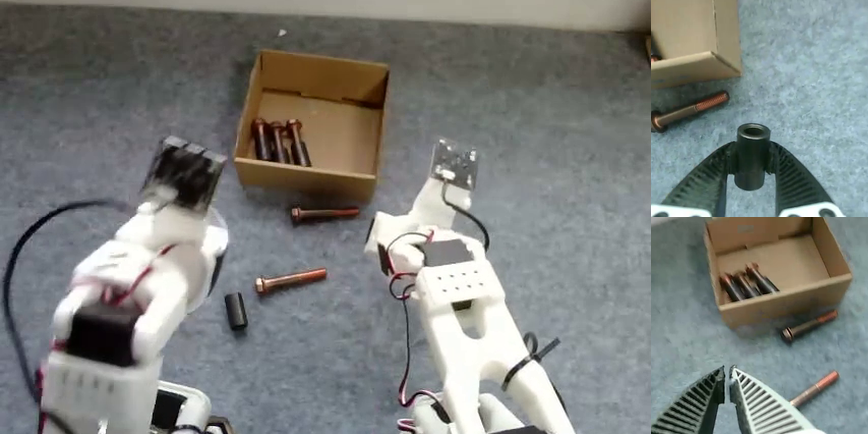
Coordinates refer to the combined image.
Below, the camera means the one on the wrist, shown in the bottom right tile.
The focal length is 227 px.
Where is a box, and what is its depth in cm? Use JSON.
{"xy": [788, 300], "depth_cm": 26.6}
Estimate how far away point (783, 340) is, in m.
0.28
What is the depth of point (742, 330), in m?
0.30
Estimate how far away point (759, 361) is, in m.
0.28
